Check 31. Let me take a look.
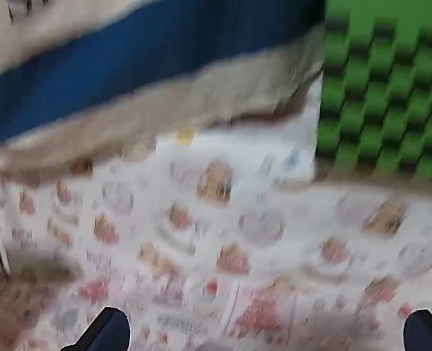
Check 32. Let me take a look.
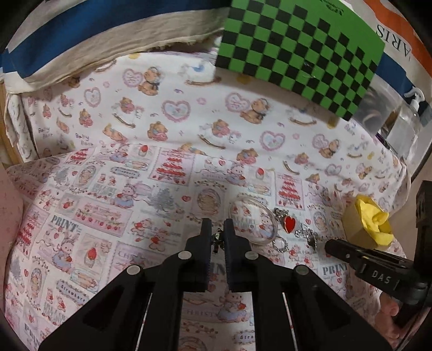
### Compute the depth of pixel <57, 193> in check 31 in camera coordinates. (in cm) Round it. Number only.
32

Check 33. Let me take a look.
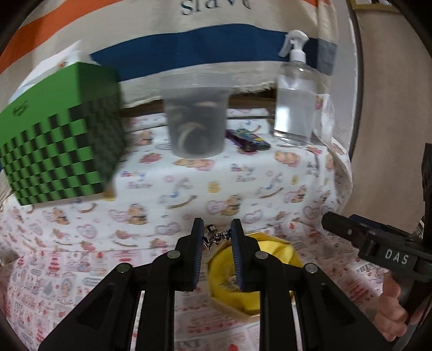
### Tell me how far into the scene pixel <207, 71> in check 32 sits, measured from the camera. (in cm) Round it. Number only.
15

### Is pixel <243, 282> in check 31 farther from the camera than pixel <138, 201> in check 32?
yes

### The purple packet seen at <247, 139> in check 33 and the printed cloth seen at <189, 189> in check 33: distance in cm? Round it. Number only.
12

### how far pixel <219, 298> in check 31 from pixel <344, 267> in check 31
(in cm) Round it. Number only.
12

